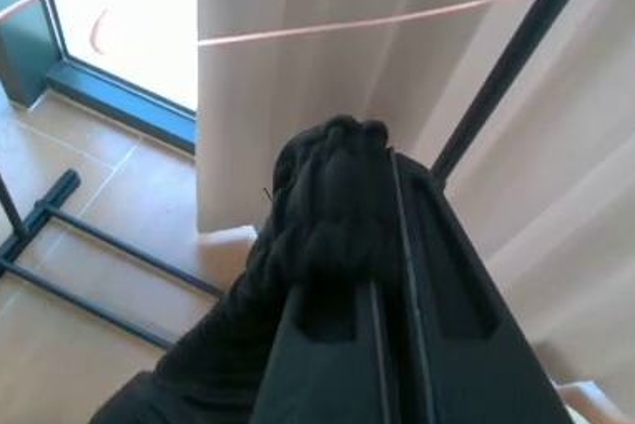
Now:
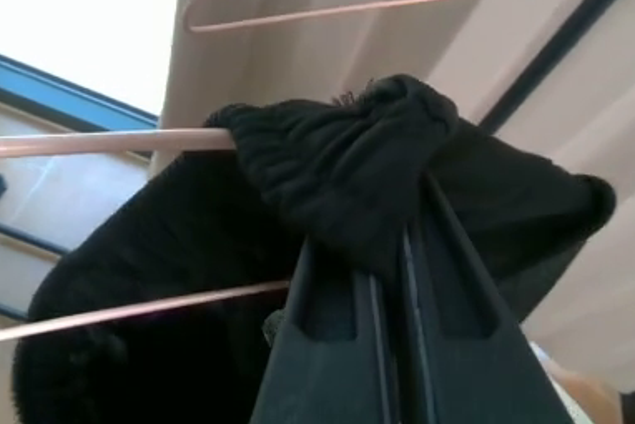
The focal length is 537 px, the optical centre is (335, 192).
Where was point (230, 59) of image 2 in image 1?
[260, 71]
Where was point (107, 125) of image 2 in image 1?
[173, 130]
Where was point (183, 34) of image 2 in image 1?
[211, 47]
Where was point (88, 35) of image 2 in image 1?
[158, 47]
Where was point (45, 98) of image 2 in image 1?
[122, 104]
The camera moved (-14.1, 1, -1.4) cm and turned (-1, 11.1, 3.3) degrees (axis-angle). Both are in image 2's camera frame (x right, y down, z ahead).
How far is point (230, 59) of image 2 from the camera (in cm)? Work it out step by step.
Same point in image 1: (260, 71)
Lens distortion: small
With the camera's turn undone = (260, 71) rotated by (1, -11.1, -3.3) degrees = (141, 63)
Shift in x = 141 − 230 = -89 px
Pixels from centre = 141 − 335 = -194 px
Depth = (focal length × move right − pixels from centre × move ahead) / shift = (537 × (-14.1) − (-194) × (-1.4)) / (-89) = (-7571.7 − 271.6) / (-89) = -7843.3 / (-89) = 88.1 cm
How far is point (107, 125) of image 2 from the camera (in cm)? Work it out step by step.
Same point in image 1: (173, 130)
Lens distortion: small
With the camera's turn undone = (173, 130) rotated by (1, -11.1, -3.3) degrees = (46, 128)
Shift in x = 46 − 107 = -61 px
Pixels from centre = 46 − 335 = -289 px
Depth = (focal length × move right − pixels from centre × move ahead) / shift = (537 × (-14.1) − (-289) × (-1.4)) / (-61) = (-7571.7 − 404.6) / (-61) = -7976.3 / (-61) = 130.8 cm
